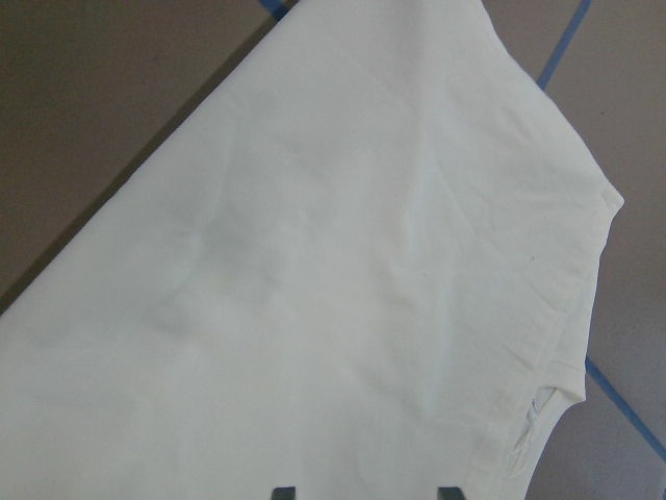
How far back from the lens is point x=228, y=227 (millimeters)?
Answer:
231 mm
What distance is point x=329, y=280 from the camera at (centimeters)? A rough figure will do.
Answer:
26 cm
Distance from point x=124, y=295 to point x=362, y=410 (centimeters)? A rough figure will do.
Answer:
14 cm
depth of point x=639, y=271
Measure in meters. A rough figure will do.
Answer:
0.45 m
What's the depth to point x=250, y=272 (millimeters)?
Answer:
237 mm
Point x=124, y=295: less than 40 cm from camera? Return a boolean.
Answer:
true
